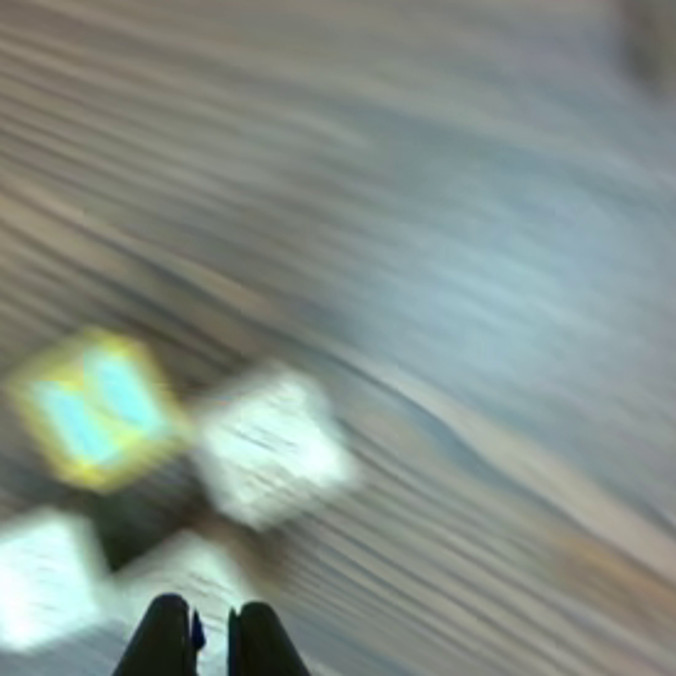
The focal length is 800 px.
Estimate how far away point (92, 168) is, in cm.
22.4
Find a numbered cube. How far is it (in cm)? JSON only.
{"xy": [30, 564], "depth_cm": 19.6}
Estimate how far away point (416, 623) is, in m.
0.22
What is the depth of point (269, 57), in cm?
21.9
